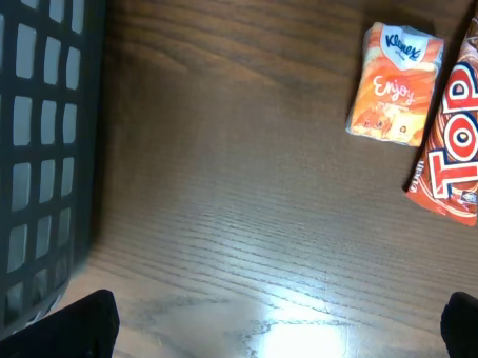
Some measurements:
What side-to-side motion aligns the claw with the orange packet at 402,51 (m)? Answer in a sentence.
Seen from the wrist camera, the orange packet at 402,51 is offset from the fingertips by 0.082 m to the right.
How much more forward travel do the fingers need to be level with the orange packet at 402,51 (m)? Answer in a sentence.
For the fingertips to be even with the orange packet at 402,51, the arm must advance 0.170 m.
wrist view, how much up or down to line the jaws with the orange packet at 402,51 (m)? Answer in a sentence.
The vertical component of the orange packet at 402,51's offset from the gripper axis, in the wrist image, is 0.056 m up.
